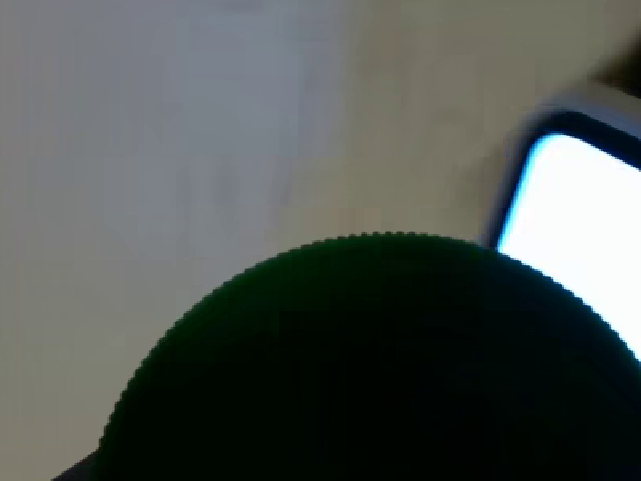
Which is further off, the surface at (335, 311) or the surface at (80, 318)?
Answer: the surface at (80, 318)
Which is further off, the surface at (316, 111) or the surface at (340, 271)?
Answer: the surface at (316, 111)
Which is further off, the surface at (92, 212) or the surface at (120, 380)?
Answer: the surface at (120, 380)
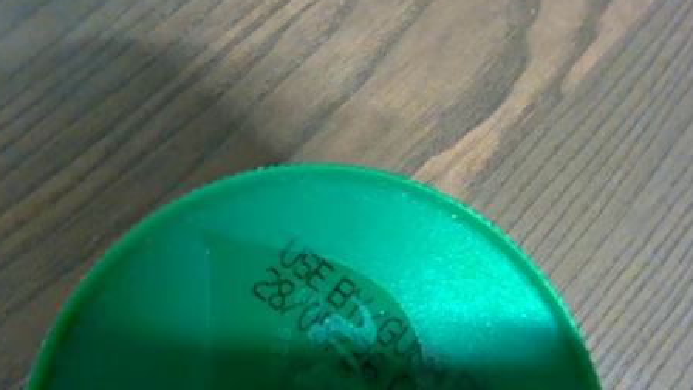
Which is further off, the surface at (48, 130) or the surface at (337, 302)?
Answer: the surface at (48, 130)
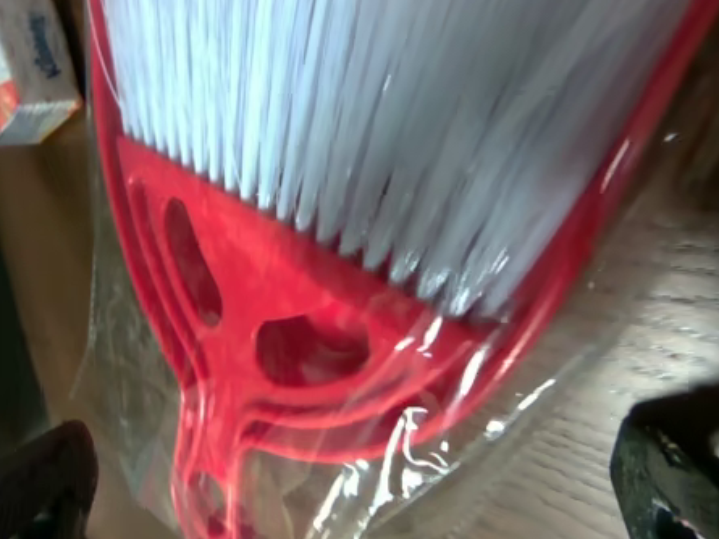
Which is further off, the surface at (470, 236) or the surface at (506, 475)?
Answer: the surface at (506, 475)
